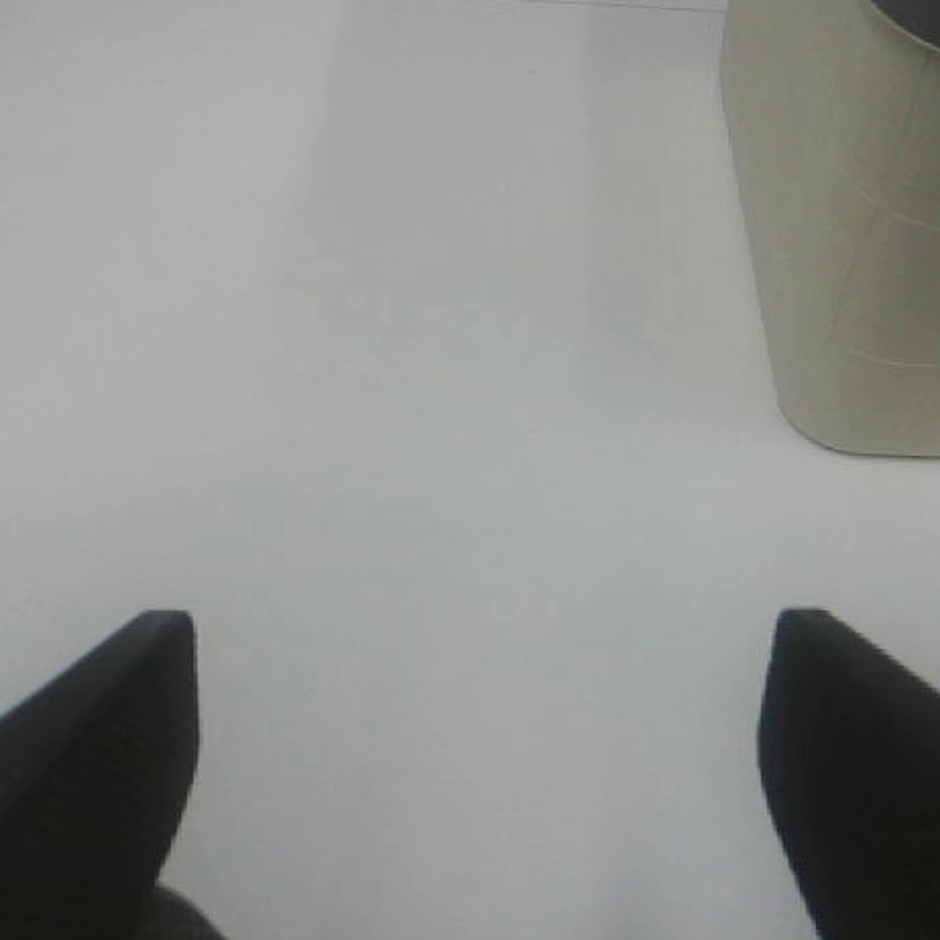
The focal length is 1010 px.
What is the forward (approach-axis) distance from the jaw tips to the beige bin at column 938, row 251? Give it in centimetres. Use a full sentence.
Moving straight along its axis, the tool tip reaches the level of the beige bin at column 938, row 251 after 23.7 centimetres.

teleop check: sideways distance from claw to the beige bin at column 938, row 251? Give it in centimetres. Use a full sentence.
The left-right offset of the beige bin at column 938, row 251 with respect to the end effector is 15.8 centimetres to the right.

